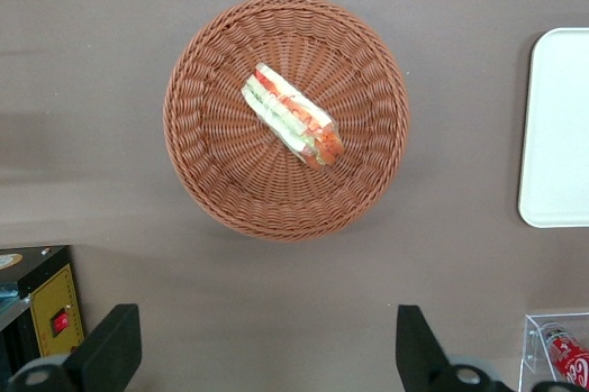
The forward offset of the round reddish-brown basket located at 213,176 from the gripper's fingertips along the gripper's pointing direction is 404 mm.
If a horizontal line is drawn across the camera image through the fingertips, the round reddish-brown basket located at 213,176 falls above it.
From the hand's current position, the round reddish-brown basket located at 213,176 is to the left.
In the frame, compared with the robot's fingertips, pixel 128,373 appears lower.
